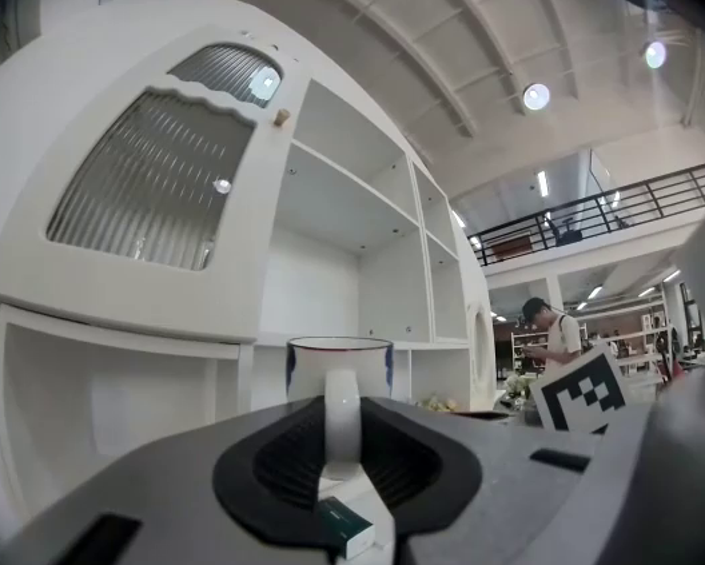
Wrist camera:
Of the handle @ column 341, row 410 and the surface at column 282, row 191, the camera is closer to the handle @ column 341, row 410.
The depth offset of the surface at column 481, row 331 relative to the surface at column 409, row 214 is 1013mm.
Along the camera's viewing axis, the surface at column 422, row 413 is 79mm out.
